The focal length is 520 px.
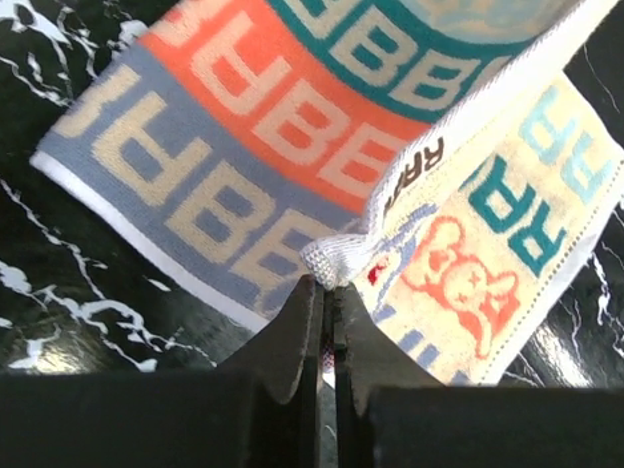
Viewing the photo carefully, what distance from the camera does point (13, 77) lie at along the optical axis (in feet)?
0.755

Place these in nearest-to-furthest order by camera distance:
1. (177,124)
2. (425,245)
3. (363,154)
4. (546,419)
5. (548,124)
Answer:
(546,419)
(177,124)
(363,154)
(425,245)
(548,124)

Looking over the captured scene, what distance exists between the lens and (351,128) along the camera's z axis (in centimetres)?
26.9

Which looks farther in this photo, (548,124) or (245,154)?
(548,124)

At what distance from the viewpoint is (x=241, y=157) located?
9.91 inches

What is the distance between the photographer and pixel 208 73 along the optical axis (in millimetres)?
244

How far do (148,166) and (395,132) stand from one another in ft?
0.408

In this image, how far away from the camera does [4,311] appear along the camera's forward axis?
0.759 ft

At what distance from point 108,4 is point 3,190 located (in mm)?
97

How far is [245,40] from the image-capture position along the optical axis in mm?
250

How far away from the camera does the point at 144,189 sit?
23.8 centimetres

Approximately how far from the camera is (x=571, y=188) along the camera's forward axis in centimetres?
33.1

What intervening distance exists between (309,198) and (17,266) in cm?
13.5

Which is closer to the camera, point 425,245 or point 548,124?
point 425,245

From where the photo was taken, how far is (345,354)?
0.091m

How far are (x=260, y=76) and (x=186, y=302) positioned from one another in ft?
0.381

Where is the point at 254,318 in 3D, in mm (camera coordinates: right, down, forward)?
(-27, 41, 253)

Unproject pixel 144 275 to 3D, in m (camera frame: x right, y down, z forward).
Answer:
(-0.079, 0.020, 0.250)

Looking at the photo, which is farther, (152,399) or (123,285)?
(123,285)

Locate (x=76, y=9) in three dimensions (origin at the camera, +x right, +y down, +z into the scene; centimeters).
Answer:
(-10.7, -10.2, 23.7)

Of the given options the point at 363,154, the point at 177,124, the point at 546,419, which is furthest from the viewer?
the point at 363,154

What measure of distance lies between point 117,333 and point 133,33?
14.1 centimetres

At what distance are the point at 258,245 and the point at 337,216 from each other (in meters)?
0.042
